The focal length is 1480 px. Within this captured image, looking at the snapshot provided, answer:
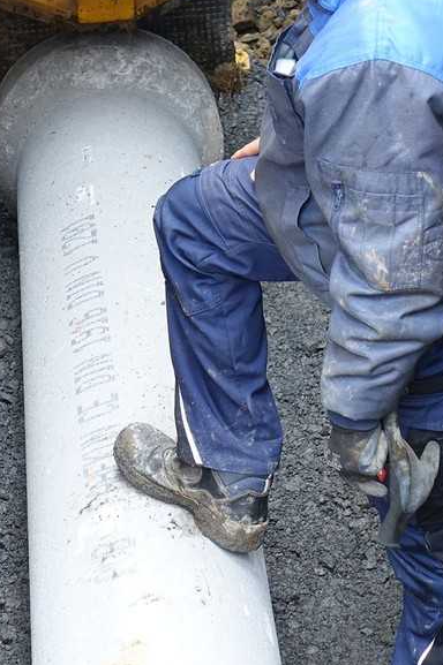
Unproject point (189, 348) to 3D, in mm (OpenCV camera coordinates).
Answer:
(-77, 39, 3606)

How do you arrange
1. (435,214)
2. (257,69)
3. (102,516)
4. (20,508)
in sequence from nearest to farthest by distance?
1. (435,214)
2. (102,516)
3. (20,508)
4. (257,69)

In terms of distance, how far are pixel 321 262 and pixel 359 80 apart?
57 centimetres

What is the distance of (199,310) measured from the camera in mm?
3540

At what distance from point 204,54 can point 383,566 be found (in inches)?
86.0

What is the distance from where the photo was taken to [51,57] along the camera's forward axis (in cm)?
489

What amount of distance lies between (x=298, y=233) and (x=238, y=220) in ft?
0.94

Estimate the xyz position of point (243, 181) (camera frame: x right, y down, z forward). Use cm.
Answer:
(5, -35, 341)

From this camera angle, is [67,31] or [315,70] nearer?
[315,70]

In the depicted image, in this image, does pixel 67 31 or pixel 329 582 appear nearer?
pixel 329 582

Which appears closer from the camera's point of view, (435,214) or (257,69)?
(435,214)

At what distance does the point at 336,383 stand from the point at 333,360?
1.8 inches

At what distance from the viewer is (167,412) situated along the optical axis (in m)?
3.89

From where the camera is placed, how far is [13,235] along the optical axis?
5.28 m

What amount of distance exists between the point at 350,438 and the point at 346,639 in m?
1.19

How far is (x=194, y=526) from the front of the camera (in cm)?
363

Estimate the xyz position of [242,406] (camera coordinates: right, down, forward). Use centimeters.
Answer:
(5, 18, 365)

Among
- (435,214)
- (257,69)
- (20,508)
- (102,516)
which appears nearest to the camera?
(435,214)

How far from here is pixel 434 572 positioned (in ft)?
11.4

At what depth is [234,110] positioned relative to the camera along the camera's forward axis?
18.9 feet

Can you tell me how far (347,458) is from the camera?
10.1ft

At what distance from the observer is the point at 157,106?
481 centimetres

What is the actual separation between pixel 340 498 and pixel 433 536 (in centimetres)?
101
